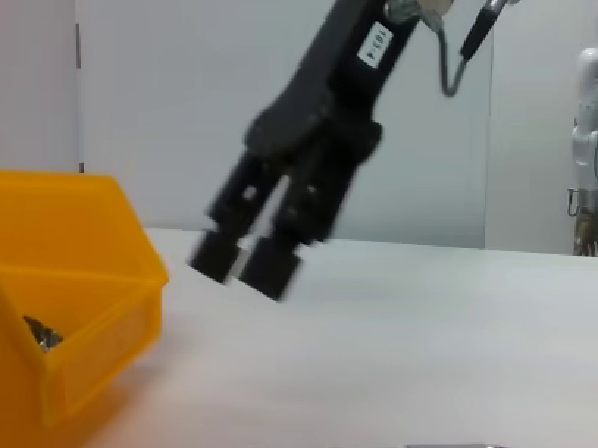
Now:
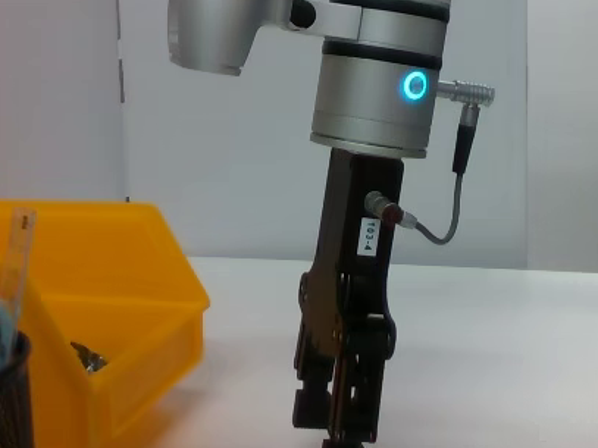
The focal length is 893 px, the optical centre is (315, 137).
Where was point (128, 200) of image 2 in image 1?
[83, 168]
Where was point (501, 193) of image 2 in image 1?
[462, 171]
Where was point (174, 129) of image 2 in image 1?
[131, 97]
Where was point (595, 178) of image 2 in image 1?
[547, 156]
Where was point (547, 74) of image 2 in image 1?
[503, 52]
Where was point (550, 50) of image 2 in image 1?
[507, 28]
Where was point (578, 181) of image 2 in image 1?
[529, 159]
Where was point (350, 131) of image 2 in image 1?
moved
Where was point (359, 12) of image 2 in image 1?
moved
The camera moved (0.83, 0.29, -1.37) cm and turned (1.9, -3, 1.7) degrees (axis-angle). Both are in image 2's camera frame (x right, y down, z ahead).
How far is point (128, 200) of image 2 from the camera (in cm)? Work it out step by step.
Same point in image 1: (83, 168)
Lens distortion: small
Without the rotation = (83, 168) rotated by (-1.9, 3, -1.7) degrees = (133, 203)
Shift in x = 133 - 128 = 5 px, too small to triangulate
Estimated depth: about 91.1 cm
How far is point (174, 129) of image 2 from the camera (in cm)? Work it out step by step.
Same point in image 1: (131, 97)
Lens distortion: small
Without the rotation = (131, 97) rotated by (-1.9, 3, -1.7) degrees = (179, 132)
Shift in x = 179 - 174 = 5 px, too small to triangulate
Estimated depth: about 89.3 cm
